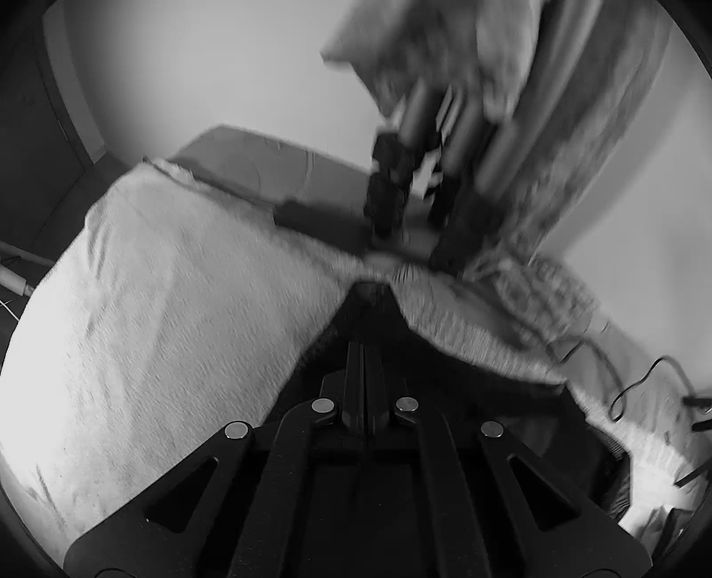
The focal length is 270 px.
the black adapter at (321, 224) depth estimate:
17.2 centimetres.
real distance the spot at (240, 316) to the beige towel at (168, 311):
4.8 centimetres.
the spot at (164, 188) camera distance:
18.4 centimetres.
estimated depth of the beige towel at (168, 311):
13.3 centimetres.
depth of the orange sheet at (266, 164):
21.3 centimetres.
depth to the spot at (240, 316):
13.7 centimetres.
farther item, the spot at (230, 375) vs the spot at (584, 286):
The spot at (584, 286).
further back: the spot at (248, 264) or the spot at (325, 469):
The spot at (248, 264).
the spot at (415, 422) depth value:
7.1 centimetres.
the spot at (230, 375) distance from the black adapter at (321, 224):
10.6 centimetres.
